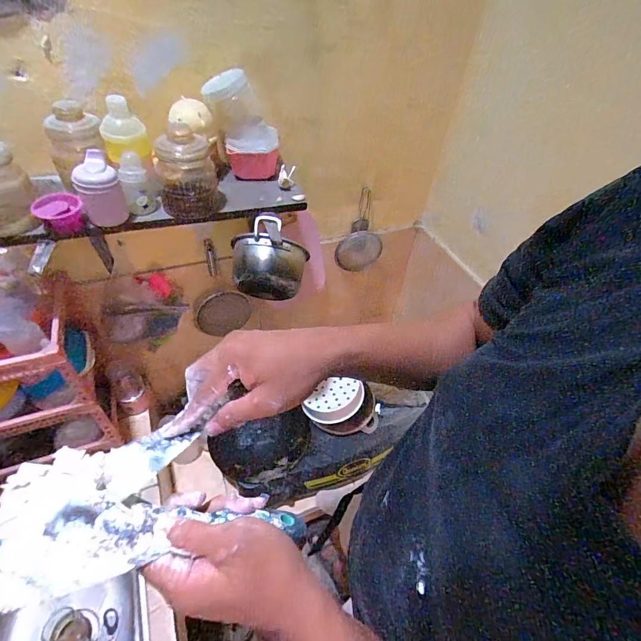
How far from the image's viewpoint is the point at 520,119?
0.728 meters

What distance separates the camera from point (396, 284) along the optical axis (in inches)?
49.49

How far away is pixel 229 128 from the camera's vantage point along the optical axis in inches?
28.84

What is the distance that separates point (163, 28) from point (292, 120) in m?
0.265

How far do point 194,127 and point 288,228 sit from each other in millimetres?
367

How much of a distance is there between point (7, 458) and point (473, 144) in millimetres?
1277

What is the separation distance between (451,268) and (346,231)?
382mm

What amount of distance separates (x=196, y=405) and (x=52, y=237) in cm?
54.7

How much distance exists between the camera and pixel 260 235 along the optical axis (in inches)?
29.10

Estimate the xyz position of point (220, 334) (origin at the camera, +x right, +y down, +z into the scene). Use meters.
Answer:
(-0.317, 0.044, 1.170)

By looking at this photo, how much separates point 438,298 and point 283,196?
0.713m

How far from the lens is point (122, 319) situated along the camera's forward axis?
0.979 m

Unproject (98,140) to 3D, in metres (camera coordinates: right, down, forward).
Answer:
(-0.396, -0.322, 0.661)

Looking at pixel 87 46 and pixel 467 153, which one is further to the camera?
pixel 467 153

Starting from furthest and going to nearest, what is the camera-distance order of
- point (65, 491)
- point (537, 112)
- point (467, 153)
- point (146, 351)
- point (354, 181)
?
point (146, 351) → point (354, 181) → point (467, 153) → point (537, 112) → point (65, 491)

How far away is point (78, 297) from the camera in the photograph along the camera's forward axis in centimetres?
89.8

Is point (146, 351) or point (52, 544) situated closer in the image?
point (52, 544)

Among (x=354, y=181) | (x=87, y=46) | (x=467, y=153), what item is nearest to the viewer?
(x=87, y=46)

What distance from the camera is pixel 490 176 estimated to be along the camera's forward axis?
87.8 cm

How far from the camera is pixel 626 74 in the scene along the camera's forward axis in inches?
25.82

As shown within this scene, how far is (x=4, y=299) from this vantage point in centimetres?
69.5

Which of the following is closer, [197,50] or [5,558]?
[5,558]

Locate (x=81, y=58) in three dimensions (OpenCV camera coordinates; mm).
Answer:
(-425, -465, 657)
